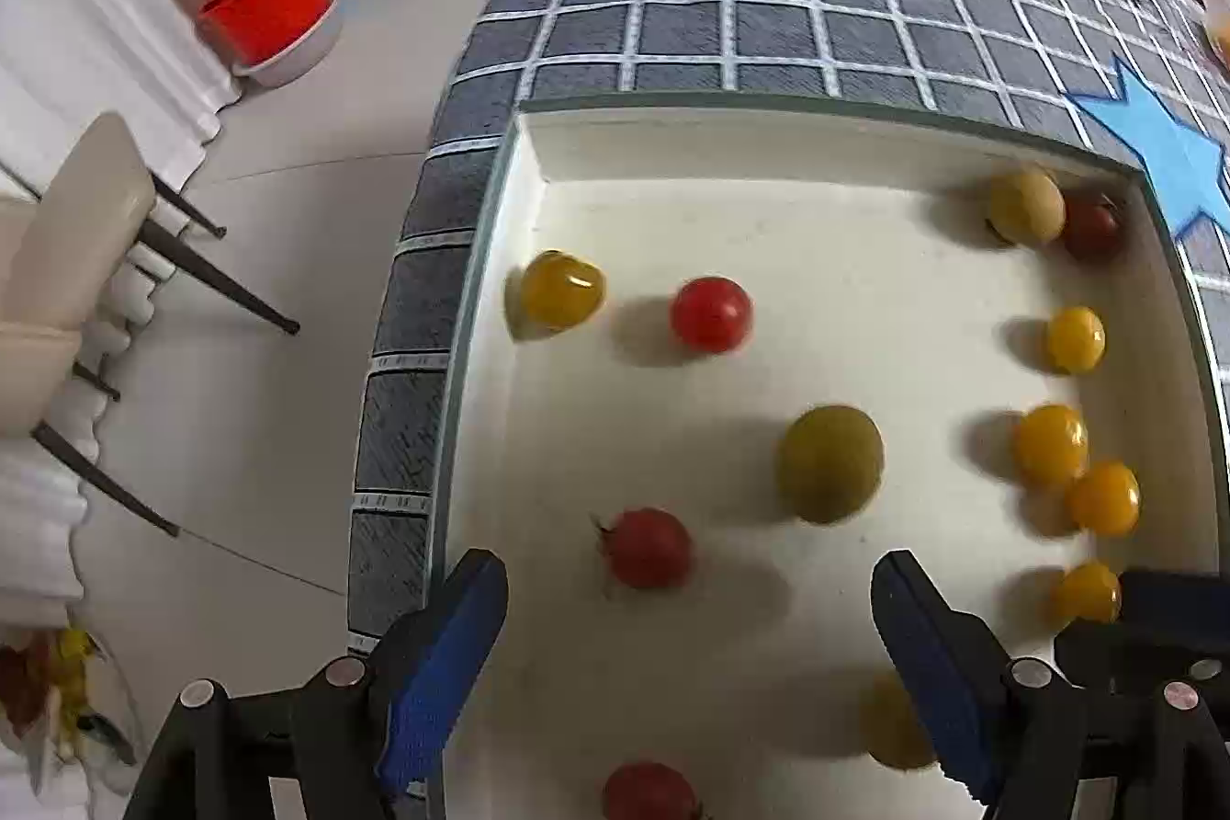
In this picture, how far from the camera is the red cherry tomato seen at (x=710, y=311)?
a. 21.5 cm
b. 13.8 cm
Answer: b
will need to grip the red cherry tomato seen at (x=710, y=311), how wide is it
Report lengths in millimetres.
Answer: 20 mm.
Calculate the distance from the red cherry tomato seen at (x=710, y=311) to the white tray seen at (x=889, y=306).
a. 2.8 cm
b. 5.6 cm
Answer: b
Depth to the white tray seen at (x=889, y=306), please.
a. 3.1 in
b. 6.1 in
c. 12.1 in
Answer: b
